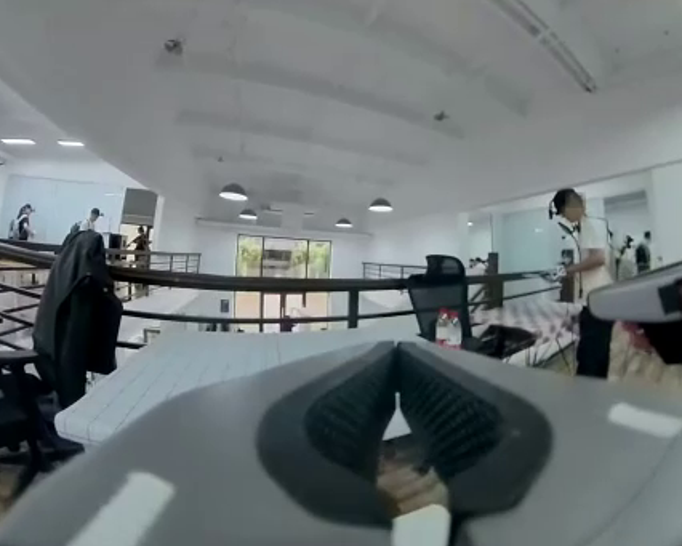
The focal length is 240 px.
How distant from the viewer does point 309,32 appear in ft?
6.130

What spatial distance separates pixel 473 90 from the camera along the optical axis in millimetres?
2389

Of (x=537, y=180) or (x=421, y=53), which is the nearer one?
(x=421, y=53)

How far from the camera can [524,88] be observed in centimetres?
207.6

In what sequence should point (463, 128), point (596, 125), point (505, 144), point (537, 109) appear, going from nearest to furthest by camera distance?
1. point (596, 125)
2. point (537, 109)
3. point (505, 144)
4. point (463, 128)

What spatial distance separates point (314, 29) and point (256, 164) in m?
3.386

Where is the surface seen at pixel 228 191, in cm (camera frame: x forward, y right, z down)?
(382.8, -193.6, -129.2)

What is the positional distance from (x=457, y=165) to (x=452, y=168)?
13.1 cm

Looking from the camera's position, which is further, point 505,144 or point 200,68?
point 505,144

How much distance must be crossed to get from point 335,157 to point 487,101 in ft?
10.337

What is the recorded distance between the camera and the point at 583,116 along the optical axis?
166.4cm

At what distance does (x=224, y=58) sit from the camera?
2223mm

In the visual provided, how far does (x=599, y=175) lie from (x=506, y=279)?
1.895 m

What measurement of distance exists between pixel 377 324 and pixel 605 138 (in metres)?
3.356

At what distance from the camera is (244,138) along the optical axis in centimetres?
403.5

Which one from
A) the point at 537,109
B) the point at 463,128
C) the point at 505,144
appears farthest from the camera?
the point at 463,128

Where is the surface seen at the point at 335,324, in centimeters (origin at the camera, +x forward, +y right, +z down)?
(145.1, -3.6, 30.2)

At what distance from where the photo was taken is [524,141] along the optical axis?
2.565m

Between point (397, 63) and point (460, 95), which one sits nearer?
point (397, 63)

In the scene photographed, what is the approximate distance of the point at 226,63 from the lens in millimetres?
2302

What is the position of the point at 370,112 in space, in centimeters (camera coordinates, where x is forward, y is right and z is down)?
(323.6, 39.0, -250.2)

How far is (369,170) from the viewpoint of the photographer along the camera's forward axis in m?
5.209

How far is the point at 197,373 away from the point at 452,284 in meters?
1.411
